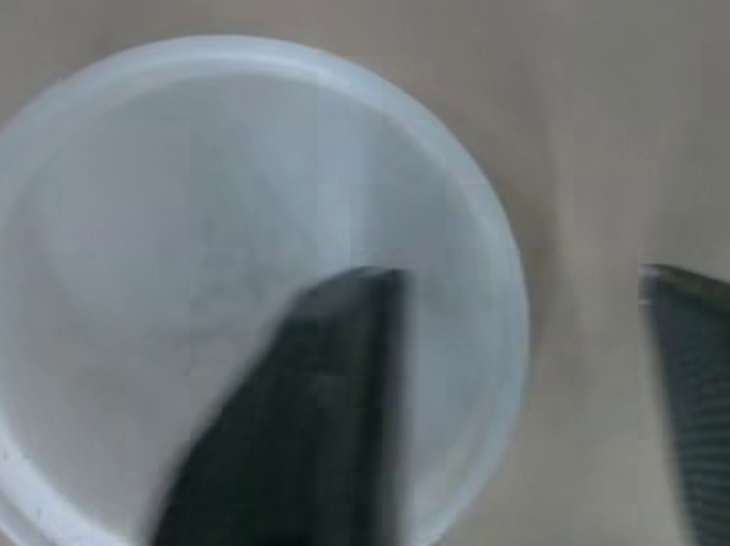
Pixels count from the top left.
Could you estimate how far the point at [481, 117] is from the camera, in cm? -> Around 9.6cm.
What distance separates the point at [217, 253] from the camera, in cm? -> Close to 10.2cm.
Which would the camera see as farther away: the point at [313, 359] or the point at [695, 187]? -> The point at [695, 187], by depth.
